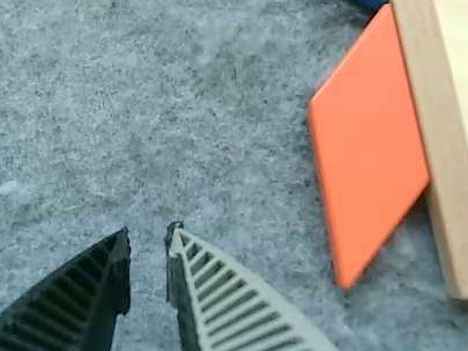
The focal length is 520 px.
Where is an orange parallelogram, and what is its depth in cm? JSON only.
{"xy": [367, 140], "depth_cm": 13.2}
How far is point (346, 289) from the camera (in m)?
0.131
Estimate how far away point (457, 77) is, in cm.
13.7
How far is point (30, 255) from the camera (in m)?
0.152
